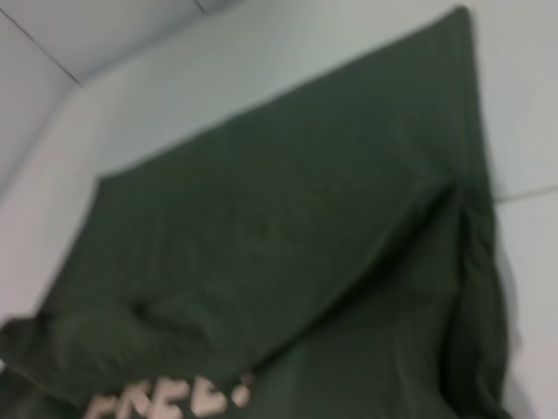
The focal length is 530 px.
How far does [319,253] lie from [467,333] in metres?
0.143

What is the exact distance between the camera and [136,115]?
884mm

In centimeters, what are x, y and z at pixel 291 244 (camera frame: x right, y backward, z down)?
(0.7, -45.3, 2.9)

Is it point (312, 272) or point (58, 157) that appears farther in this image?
point (58, 157)

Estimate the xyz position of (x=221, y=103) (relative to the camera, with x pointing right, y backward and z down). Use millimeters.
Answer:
(-86, -720, -146)

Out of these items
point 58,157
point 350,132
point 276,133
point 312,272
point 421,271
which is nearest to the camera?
point 421,271

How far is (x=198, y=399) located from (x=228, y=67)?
0.519 metres

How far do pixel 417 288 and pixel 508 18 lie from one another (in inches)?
11.09

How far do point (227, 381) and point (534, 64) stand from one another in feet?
1.128

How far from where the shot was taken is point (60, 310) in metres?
0.615

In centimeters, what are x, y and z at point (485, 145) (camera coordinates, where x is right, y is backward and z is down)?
(15.1, -39.9, -4.9)

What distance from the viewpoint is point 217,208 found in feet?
1.829

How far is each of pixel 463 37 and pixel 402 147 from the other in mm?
134

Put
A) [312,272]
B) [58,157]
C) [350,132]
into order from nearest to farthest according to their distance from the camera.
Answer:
[312,272] < [350,132] < [58,157]

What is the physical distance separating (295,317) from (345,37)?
37.5 cm

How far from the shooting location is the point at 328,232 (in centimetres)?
43.5

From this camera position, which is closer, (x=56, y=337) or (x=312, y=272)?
(x=312, y=272)

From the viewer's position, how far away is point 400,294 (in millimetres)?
353

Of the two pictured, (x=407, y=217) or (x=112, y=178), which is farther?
(x=112, y=178)

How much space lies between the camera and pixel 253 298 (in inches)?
17.23

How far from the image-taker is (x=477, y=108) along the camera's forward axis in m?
0.426

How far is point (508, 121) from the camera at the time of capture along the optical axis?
400 millimetres

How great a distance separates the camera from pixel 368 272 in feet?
1.240
